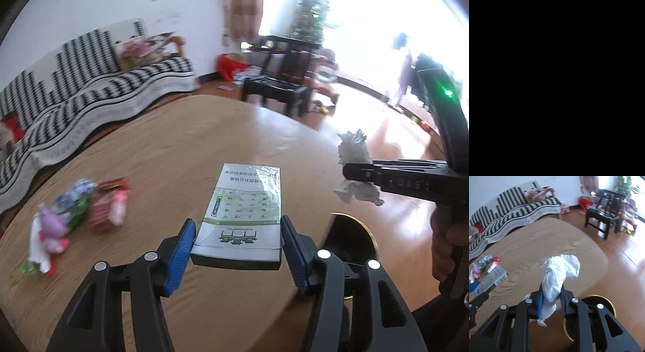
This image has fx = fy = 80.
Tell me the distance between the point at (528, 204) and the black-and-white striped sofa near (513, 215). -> 518 millimeters
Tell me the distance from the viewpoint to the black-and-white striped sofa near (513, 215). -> 762 millimeters
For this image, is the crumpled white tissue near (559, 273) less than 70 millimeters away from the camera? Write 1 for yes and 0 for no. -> 0
